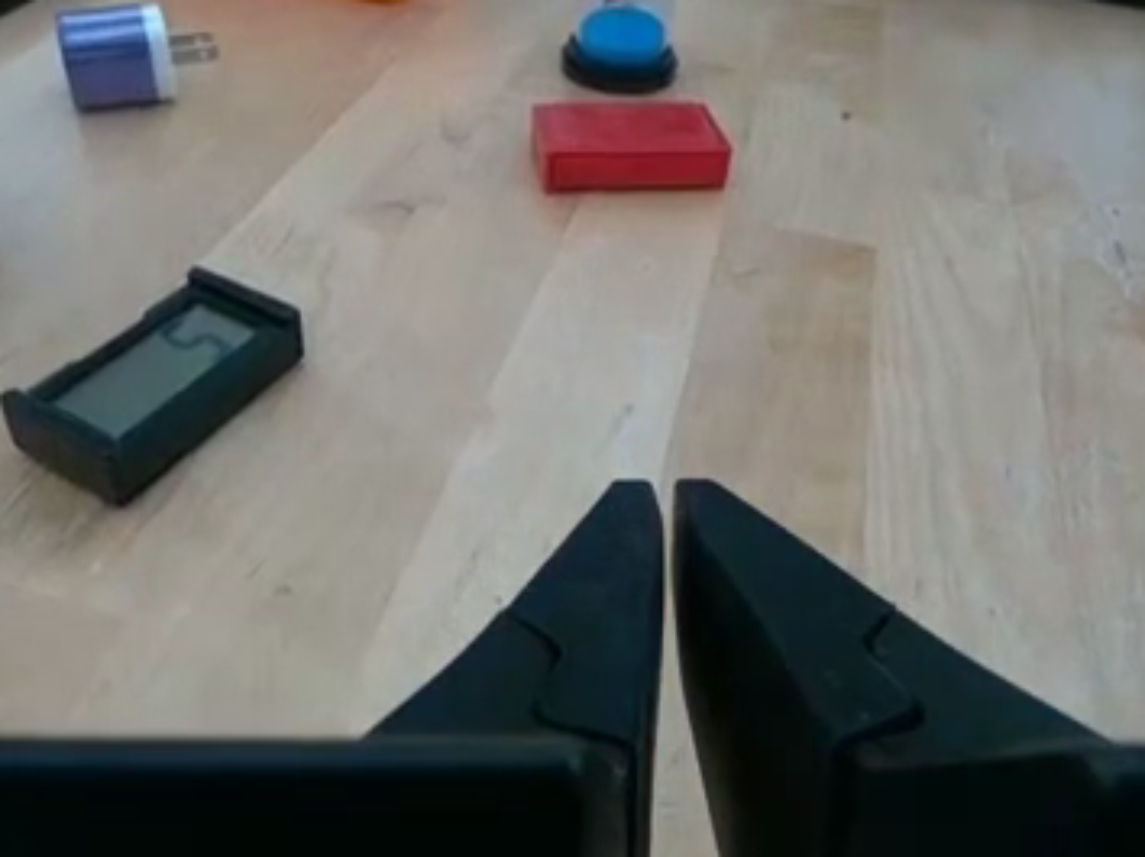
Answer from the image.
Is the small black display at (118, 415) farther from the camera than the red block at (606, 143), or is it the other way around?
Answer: red block
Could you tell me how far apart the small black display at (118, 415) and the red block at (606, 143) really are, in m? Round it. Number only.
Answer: 0.18
